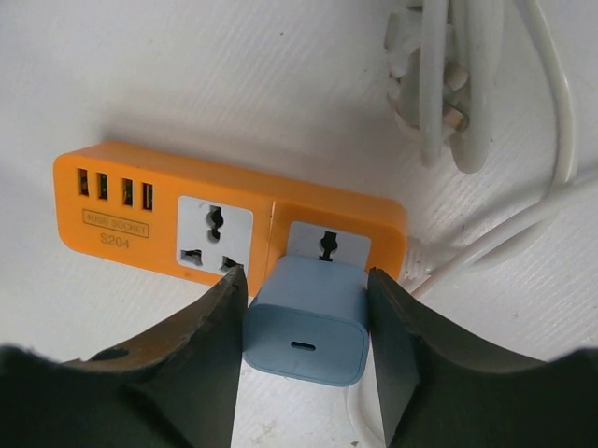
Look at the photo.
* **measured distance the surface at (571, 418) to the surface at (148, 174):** 0.17 m.
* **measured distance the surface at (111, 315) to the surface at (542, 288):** 0.23 m.
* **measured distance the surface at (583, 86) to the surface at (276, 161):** 0.13 m.
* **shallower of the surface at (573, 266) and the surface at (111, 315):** The surface at (573, 266).
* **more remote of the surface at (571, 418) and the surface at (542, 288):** The surface at (542, 288).
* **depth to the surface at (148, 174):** 0.17 m.
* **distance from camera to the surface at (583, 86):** 0.15 m.
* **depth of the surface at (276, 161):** 0.19 m.
